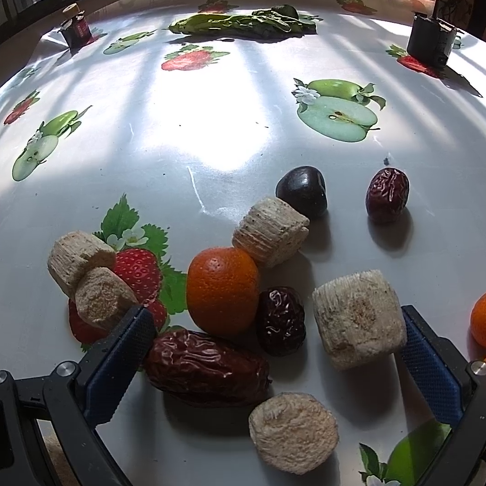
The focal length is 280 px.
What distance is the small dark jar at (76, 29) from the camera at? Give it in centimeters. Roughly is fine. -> 35
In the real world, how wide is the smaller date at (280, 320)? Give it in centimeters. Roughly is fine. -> 2
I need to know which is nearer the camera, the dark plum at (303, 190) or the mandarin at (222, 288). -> mandarin
